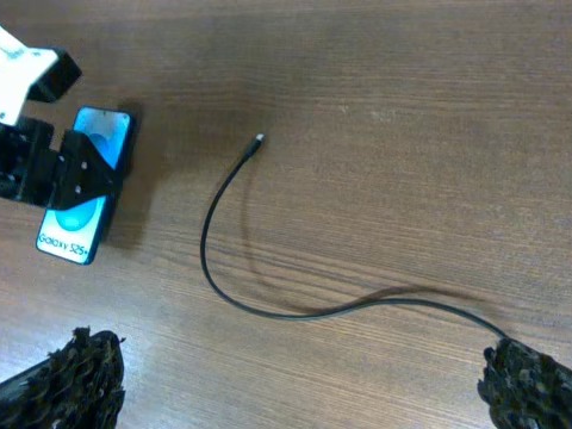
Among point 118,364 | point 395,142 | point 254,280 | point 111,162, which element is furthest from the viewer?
point 111,162

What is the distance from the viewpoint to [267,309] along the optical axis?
0.349 metres

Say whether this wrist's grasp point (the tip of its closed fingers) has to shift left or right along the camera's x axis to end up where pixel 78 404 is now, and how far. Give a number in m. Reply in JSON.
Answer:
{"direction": "left", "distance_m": 0.048}

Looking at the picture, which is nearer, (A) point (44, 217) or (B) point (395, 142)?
(B) point (395, 142)

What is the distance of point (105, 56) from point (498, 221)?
464 mm

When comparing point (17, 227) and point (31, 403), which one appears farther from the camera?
point (17, 227)

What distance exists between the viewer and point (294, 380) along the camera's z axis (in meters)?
0.330

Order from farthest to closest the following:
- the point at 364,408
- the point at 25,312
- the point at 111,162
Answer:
the point at 25,312 > the point at 111,162 > the point at 364,408

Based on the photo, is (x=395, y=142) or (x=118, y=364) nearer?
(x=118, y=364)

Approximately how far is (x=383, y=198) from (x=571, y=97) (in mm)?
169

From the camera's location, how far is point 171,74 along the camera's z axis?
43.2 centimetres

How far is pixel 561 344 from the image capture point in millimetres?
268

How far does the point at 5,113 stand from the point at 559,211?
433 millimetres

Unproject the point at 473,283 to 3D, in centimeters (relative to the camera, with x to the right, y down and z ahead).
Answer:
(14.8, 5.4, 29.5)

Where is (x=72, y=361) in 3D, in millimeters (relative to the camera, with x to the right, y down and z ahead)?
(-42, 29, 79)

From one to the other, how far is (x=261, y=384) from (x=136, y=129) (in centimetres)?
29.7

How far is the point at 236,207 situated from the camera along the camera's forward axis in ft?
1.234

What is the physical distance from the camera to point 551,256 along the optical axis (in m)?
0.279

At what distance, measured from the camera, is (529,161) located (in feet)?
0.967

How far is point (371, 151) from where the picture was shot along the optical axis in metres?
0.340

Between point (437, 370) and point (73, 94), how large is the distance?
494mm

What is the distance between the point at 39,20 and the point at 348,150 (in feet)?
1.514

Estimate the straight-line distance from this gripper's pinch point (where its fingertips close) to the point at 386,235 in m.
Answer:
0.243

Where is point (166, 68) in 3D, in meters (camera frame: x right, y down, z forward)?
(-0.132, -0.162, 0.436)

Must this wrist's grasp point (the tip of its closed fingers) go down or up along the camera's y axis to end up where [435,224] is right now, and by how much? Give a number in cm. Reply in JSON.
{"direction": "up", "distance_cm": 2.6}

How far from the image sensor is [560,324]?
0.270 metres

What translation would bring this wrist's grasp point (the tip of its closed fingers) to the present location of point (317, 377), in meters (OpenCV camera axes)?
(0.021, 0.102, 0.229)
